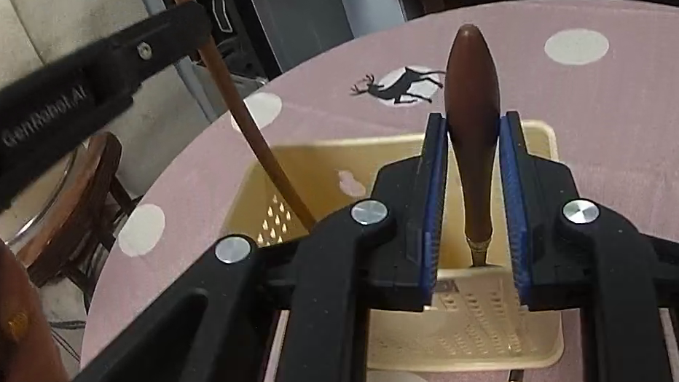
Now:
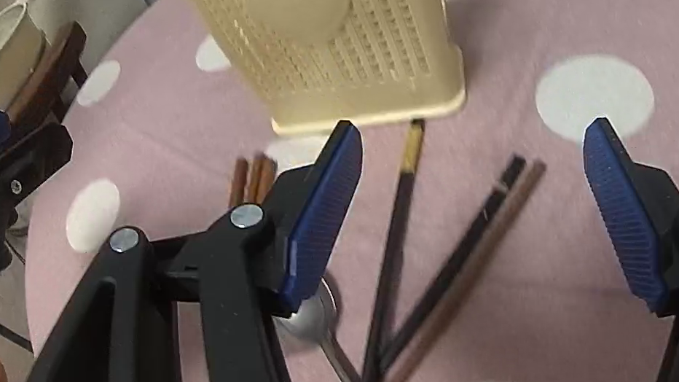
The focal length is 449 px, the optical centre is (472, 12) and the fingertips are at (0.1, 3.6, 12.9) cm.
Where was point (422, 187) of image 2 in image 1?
out of view
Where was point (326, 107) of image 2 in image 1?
[417, 358]
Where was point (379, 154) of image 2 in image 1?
out of view
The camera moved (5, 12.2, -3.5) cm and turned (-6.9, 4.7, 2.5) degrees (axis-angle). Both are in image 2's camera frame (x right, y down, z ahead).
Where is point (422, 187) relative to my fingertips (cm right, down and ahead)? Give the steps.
Same point in image 1: out of view, so can't triangulate
Estimated depth: about 22.8 cm
Right of the camera: about -2.7 cm
Down from the camera: about 9.4 cm
From the fingertips = (right, down, depth) - fingertips = (-2.7, 9.4, 22.8) - (0.1, 3.6, 12.9) = (-2.8, 5.8, 9.9) cm
Between the fingers? no
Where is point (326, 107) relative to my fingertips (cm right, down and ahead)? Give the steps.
Same point in image 1: (417, 358)
Lens distortion: too large to triangulate
Estimated depth: about 26.1 cm
Right of the camera: about -9.0 cm
Down from the camera: about 5.8 cm
From the fingertips = (right, down, depth) - fingertips = (-9.0, 5.8, 26.1) - (0.1, 3.6, 12.9) = (-9.1, 2.2, 13.2) cm
Between the fingers? no
